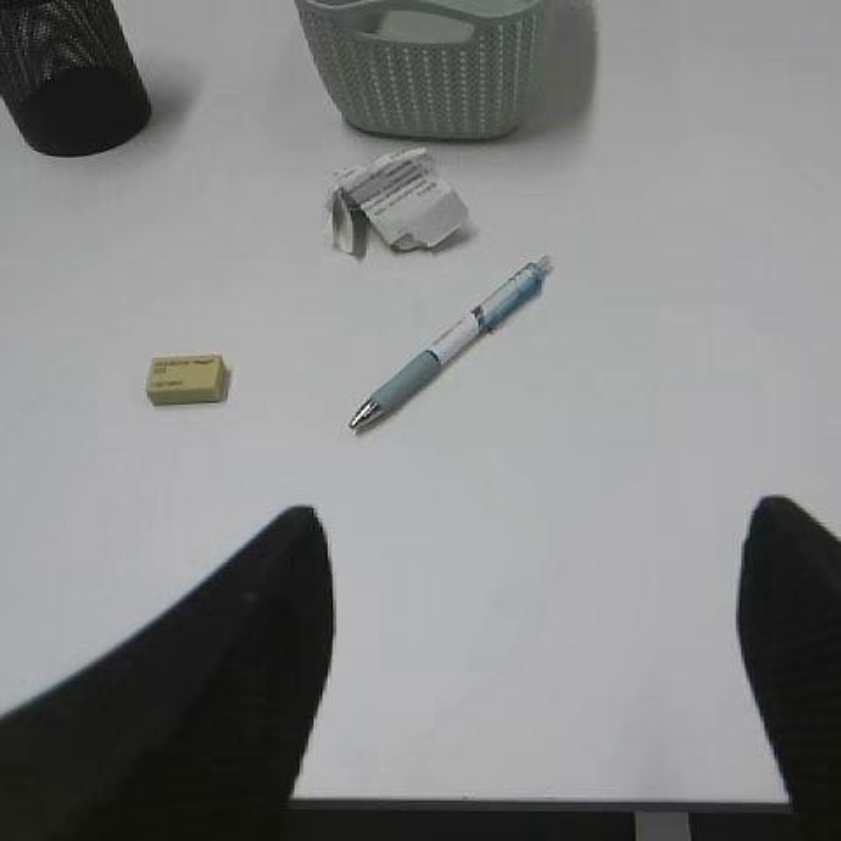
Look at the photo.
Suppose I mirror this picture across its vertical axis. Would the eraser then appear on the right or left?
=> Right
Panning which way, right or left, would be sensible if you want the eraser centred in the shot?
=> Left
